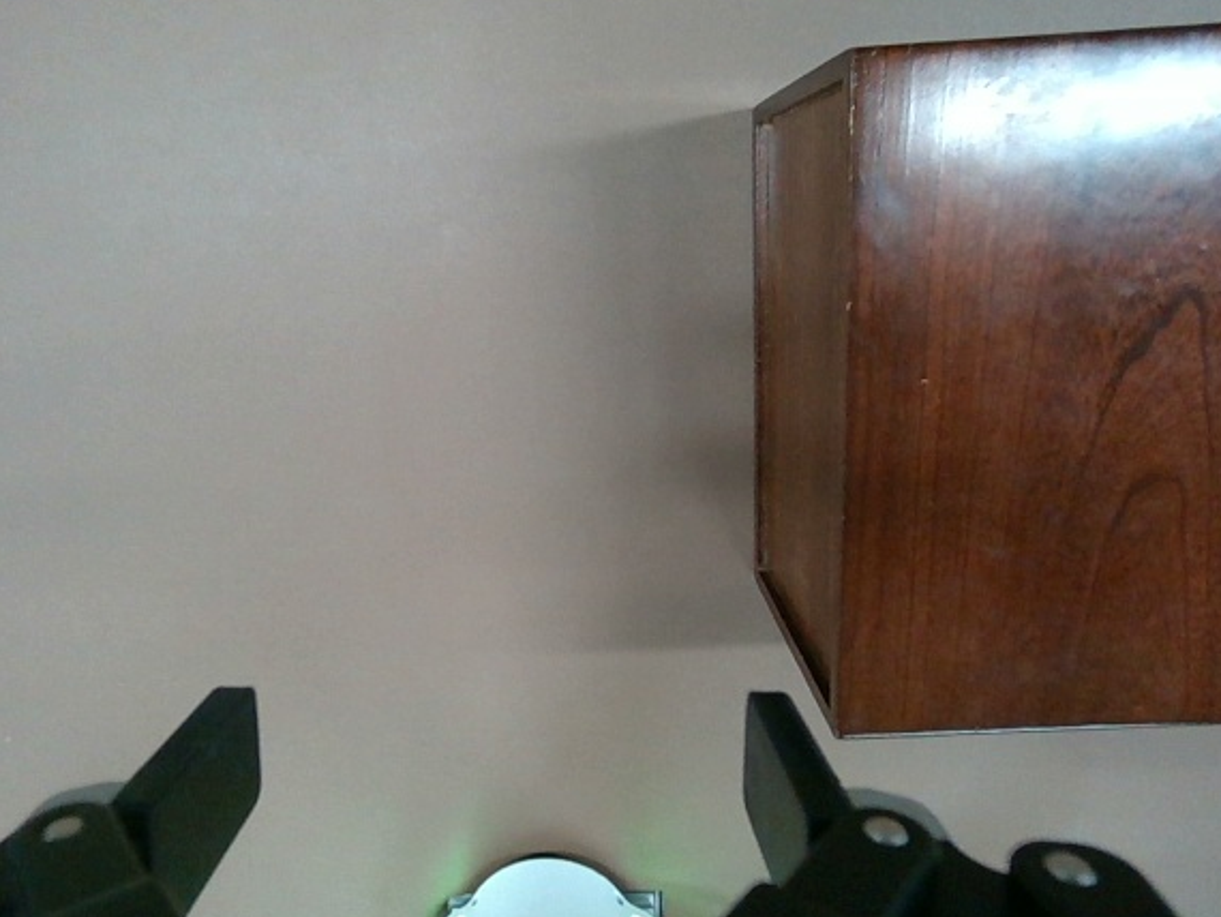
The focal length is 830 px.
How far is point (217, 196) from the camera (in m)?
0.590
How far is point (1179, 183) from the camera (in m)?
0.370
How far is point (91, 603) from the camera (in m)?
0.668
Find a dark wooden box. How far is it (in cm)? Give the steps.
Position in the image: (1018, 371)
Endpoints: (991, 40), (995, 726)
Span in pixels = √((995 - 991)² + (726 - 40)²) = 686 px
Real span ≈ 33.7 cm
Distance = focal length · real span / span in pixels = 830 · 33.7 / 686 = 40.8 cm
